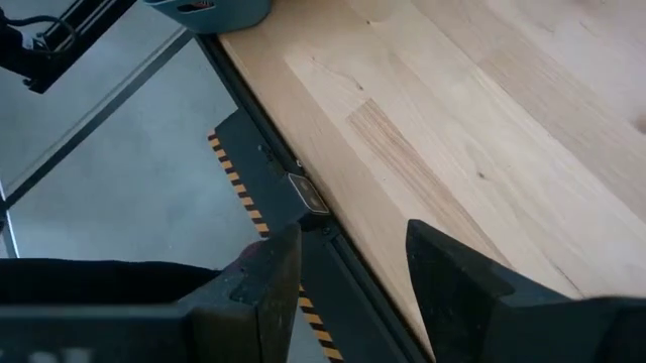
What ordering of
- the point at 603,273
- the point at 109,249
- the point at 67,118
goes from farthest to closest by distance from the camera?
the point at 67,118
the point at 109,249
the point at 603,273

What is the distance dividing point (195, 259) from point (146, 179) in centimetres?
48.1

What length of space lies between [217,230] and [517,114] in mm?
1268

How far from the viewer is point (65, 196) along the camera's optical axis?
5.618ft

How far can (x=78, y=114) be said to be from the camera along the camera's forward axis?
1.799m

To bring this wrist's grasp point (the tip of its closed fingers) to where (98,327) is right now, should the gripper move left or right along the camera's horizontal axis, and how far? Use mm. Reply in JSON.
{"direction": "left", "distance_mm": 34}

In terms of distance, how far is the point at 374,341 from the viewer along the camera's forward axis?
28.5 cm

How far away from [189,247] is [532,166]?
1.382 m

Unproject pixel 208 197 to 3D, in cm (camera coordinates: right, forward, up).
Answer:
(-49.4, 141.3, -6.5)

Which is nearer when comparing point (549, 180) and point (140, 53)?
point (549, 180)

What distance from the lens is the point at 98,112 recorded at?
1.748 meters

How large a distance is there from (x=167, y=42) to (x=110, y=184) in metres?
0.772

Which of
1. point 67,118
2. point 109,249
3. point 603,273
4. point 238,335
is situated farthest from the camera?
point 67,118

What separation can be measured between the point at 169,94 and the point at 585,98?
5.534 feet

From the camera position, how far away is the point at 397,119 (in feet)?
1.050

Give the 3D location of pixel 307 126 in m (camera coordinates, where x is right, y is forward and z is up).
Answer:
(-0.017, 0.352, 0.060)

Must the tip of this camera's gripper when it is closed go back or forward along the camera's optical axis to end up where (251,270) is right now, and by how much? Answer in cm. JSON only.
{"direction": "back", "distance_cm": 4.0}

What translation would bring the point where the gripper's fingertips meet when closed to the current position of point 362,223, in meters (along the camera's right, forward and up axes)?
(0.027, 0.204, -0.021)

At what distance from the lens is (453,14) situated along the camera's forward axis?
0.320 metres

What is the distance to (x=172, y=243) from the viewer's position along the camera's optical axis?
1.431 m

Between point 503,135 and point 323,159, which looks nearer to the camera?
point 503,135

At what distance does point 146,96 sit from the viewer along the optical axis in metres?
1.649

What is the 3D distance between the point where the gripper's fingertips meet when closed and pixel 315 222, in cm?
19.0

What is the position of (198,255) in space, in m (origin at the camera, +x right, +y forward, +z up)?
(-0.524, 1.374, -0.309)

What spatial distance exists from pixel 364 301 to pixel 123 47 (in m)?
2.045

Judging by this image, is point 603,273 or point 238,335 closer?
point 238,335

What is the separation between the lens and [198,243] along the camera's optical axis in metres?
1.387
